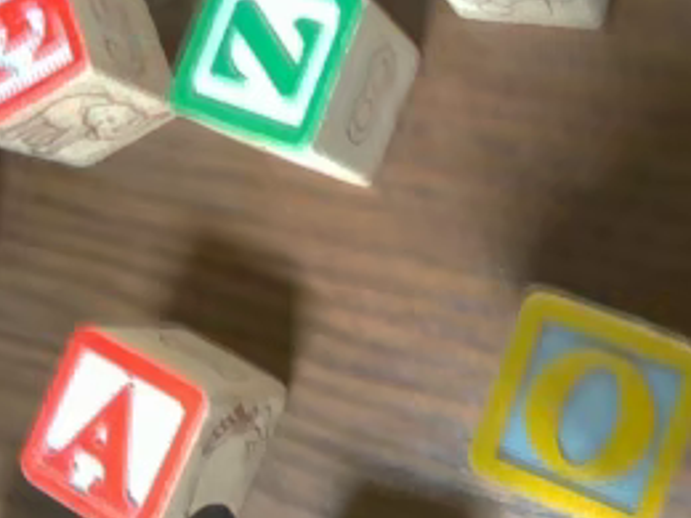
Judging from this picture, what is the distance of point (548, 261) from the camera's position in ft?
0.519

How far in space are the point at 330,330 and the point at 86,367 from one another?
4.5 centimetres

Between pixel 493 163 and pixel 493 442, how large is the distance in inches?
2.31

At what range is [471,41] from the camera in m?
0.169

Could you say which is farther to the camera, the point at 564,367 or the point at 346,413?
the point at 346,413

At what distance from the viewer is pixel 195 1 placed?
195 mm

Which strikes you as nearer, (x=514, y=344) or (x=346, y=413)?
(x=514, y=344)

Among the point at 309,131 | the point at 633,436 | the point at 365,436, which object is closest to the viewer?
the point at 633,436

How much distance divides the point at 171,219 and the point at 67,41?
4.2cm

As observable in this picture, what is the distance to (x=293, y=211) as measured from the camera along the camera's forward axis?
18.0 cm

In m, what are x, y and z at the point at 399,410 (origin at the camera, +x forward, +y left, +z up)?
(0.167, -0.011, -0.029)

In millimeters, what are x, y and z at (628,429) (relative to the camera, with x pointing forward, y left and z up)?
(121, -41, -25)

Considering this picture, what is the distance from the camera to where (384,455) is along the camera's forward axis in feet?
0.549

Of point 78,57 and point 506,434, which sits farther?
point 78,57

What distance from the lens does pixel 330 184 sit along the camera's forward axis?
177 millimetres

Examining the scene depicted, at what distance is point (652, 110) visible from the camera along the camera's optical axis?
0.153 m

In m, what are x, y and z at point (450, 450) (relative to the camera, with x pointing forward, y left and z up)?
(0.162, -0.020, -0.036)

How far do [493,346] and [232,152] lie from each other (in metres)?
0.069

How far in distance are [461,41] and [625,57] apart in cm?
3.3

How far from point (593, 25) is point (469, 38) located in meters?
0.025

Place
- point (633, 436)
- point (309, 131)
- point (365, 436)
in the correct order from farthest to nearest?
point (365, 436) > point (309, 131) > point (633, 436)

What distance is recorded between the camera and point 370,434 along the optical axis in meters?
0.169

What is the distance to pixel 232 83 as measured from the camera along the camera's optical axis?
15.3cm
